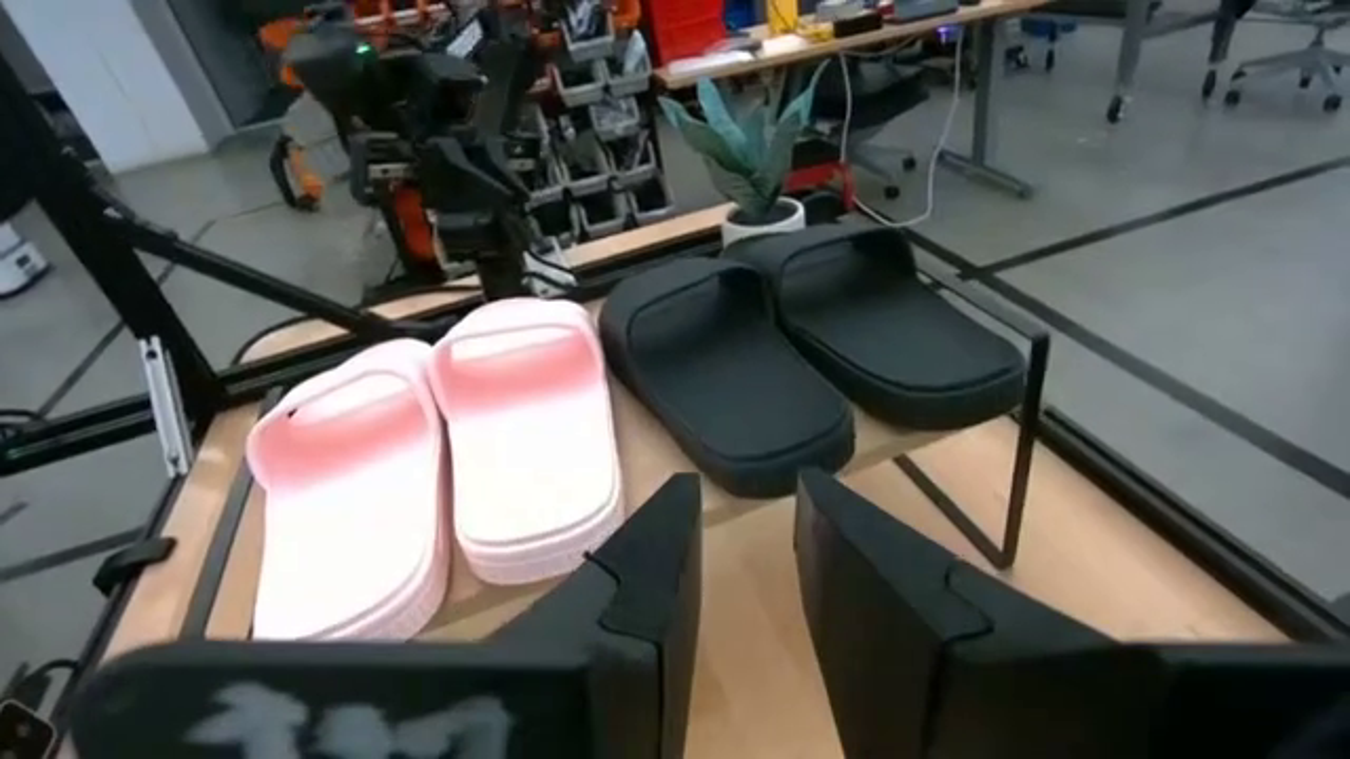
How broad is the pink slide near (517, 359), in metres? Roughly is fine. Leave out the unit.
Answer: 0.09
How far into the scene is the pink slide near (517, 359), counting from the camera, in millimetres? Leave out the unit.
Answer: 399
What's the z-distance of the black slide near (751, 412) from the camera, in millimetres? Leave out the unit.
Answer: 342
